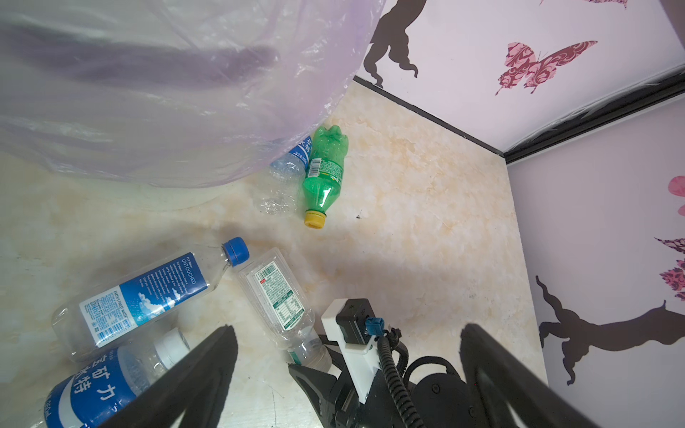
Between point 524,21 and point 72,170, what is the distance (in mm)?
678

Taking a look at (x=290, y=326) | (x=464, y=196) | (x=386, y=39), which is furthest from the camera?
(x=464, y=196)

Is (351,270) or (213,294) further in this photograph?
(351,270)

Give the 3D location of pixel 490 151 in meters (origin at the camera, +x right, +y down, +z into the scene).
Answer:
(0.454, -0.154, 0.756)

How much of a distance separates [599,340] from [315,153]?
0.799 m

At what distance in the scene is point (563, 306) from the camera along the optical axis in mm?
651

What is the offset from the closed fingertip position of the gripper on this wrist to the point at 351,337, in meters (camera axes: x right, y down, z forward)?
(0.005, 0.071, 0.138)

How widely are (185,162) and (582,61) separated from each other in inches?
31.37

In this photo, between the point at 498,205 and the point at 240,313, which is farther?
the point at 498,205

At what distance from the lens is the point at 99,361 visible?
208mm

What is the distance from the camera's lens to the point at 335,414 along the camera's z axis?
0.238 m

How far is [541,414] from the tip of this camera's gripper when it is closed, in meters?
0.060

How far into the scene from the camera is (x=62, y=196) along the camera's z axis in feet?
0.840

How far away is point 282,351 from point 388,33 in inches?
22.37

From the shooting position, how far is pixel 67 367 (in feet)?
0.747

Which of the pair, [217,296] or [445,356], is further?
[445,356]

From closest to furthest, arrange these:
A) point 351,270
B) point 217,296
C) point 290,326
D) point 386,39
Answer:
point 290,326
point 217,296
point 351,270
point 386,39

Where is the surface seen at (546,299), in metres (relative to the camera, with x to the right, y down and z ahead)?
(0.574, 0.256, 0.684)

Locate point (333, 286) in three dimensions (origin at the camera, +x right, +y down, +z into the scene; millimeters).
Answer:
(-20, 124, 382)

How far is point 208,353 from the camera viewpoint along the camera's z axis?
77 mm

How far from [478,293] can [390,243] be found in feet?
0.876

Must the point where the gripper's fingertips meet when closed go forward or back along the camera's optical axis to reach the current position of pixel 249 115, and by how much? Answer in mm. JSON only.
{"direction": "forward", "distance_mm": 30}

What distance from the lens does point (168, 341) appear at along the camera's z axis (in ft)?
0.772

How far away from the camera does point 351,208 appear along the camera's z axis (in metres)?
0.438

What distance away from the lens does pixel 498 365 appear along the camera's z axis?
0.238 feet

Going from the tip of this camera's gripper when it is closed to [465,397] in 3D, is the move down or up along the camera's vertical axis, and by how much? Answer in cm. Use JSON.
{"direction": "down", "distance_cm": 8.7}

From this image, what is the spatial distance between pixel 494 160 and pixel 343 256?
0.624 meters
